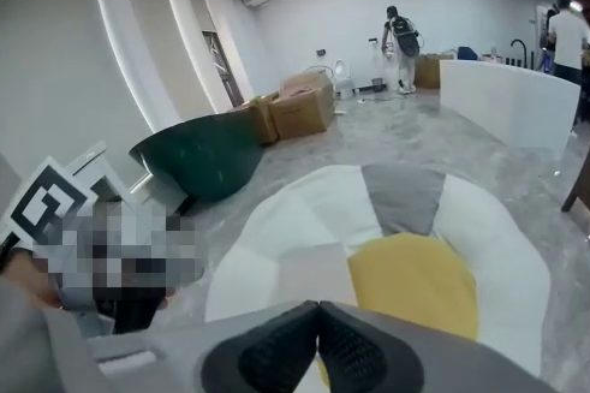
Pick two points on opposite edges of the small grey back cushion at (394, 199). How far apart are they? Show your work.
True size: about 21.6 cm
Opposite edges: (369, 199), (440, 199)
Size in pixels = 440 - 369 = 71 px
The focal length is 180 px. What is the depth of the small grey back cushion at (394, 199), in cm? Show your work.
Distance = focal length * true size / size in pixels = 180 * 21.6 / 71 = 54.8 cm
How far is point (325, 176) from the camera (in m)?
0.664
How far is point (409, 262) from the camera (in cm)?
39.0
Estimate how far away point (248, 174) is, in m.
1.483
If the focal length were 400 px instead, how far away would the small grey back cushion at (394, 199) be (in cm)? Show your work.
Distance = focal length * true size / size in pixels = 400 * 21.6 / 71 = 121.7 cm
